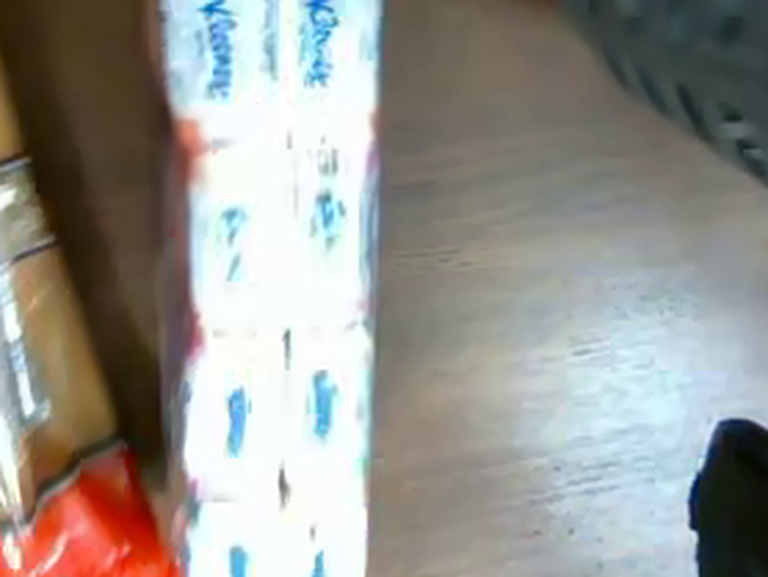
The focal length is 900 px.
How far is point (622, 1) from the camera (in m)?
0.255
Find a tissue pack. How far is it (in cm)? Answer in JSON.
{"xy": [263, 161], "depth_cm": 23.8}
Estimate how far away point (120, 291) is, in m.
0.315
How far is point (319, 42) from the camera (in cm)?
23.2
